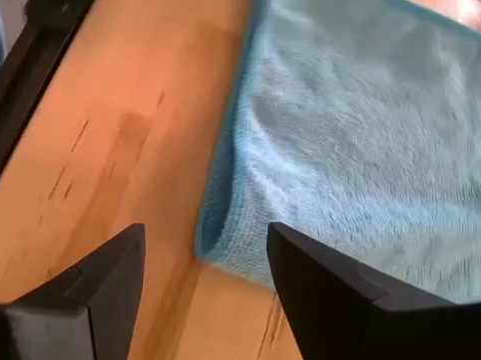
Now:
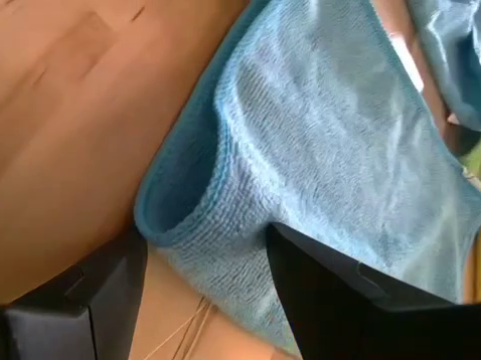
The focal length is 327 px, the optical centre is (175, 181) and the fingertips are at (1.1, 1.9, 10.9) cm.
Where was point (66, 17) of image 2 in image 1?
[116, 124]
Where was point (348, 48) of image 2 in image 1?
[363, 28]
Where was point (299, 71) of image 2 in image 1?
[311, 75]
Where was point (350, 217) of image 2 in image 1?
[418, 183]
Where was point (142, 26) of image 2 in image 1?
[166, 105]
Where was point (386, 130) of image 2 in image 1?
[441, 81]
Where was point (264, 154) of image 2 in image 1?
[296, 159]
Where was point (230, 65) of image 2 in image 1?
[243, 101]
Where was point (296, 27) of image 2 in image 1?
[296, 41]
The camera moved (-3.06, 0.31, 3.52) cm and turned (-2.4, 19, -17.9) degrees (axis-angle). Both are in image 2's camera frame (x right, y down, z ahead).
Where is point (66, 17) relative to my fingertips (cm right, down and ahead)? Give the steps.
In image 1: (116, 124)
Lens distortion: small
Corrected for the turn = (116, 124) rotated by (2.4, -19, 17.9) degrees = (20, 67)
Disparity in y = 67 - 17 = 50 px
Pixels from centre = 67 - 181 = -114 px
Depth = (focal length * move down - pixels from centre * move ahead) / disparity = (327 * 0.31 - (-114) * 3.52) / 50 = (101.37 - (-401.28)) / 50 = 502.65 / 50 = 10.1 cm
Right of the camera = (x - centre x) * depth / focal length = (66 - 175) * 10.1 / 327 = -3.4 cm
Down from the camera = (y - centre y) * depth / focal length = (17 - 181) * 10.1 / 327 = -5.1 cm
From the fingertips = (right, down, depth) - fingertips = (-3.4, -5.1, 10.1) - (1.1, 1.9, 10.9) = (-4.5, -7.0, -0.8) cm
Between the fingers? no
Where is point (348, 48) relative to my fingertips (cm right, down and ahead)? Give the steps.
In image 1: (363, 28)
Lens distortion: small
Corrected for the turn = (363, 28) rotated by (2.4, -19, 17.9) degrees = (275, 76)
Disparity in x = 275 - 348 = -73 px
Pixels from centre = 275 - 175 = 100 px
Depth = (focal length * move right - pixels from centre * move ahead) / disparity = (327 * (-3.06) - 100 * 3.52) / (-73) = (-1000.62 - 352) / (-73) = -1352.62 / (-73) = 18.5 cm
Right of the camera = (x - centre x) * depth / focal length = (348 - 175) * 18.5 / 327 = 9.8 cm
Down from the camera = (y - centre y) * depth / focal length = (48 - 181) * 18.5 / 327 = -7.5 cm
From the fingertips = (right, down, depth) - fingertips = (9.8, -7.5, 18.5) - (1.1, 1.9, 10.9) = (8.7, -9.4, 7.6) cm
Between the fingers? no
